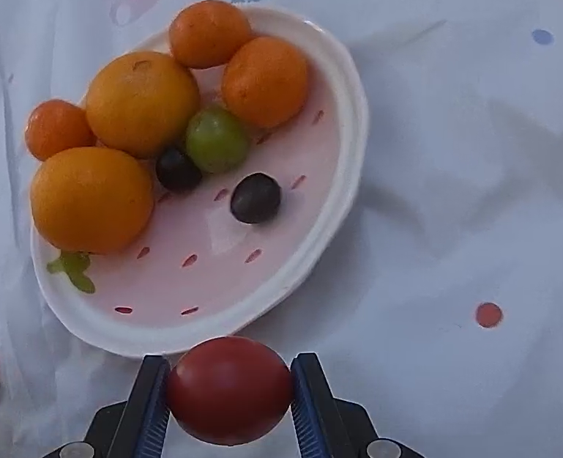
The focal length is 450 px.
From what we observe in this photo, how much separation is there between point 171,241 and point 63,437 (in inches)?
4.89

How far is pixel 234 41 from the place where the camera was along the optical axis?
0.702 feet

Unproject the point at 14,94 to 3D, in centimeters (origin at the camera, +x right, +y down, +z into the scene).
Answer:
(-21.5, -11.4, 31.2)

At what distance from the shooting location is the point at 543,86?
6.71 inches

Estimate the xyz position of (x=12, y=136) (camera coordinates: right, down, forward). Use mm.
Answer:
(-201, -73, 294)

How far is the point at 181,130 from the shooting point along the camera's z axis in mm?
223

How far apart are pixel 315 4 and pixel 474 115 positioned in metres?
0.113

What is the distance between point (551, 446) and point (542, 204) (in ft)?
0.302

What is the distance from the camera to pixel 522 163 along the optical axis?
168 mm

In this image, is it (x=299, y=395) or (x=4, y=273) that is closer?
(x=299, y=395)

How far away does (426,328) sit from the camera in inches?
6.14

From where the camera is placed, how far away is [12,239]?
0.832 ft

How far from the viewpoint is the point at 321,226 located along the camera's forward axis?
0.571ft

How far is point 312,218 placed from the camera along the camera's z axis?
190 mm

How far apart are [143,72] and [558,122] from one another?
198mm

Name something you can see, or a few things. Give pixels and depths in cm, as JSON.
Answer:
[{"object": "plate", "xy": [176, 338], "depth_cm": 17.9}, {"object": "white tablecloth", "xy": [542, 134], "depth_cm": 16.6}, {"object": "green grape", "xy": [217, 137], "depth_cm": 21.1}]

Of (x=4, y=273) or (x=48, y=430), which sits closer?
(x=48, y=430)

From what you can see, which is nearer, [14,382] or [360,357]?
[360,357]
